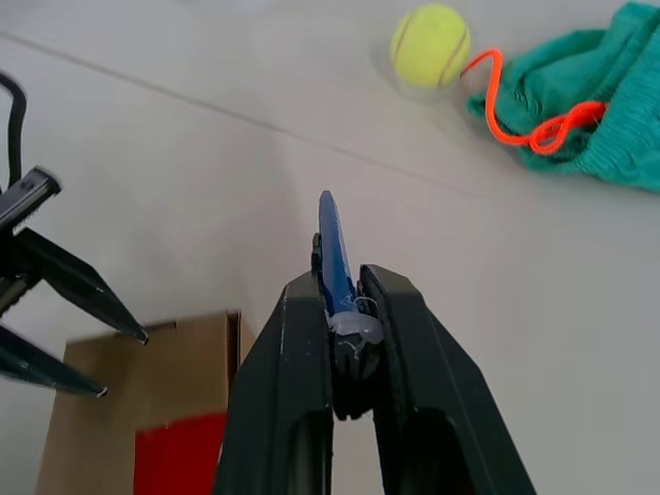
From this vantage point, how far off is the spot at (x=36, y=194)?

175 mm

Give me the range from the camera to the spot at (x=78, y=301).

184 mm

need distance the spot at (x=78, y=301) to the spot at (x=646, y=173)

339 mm

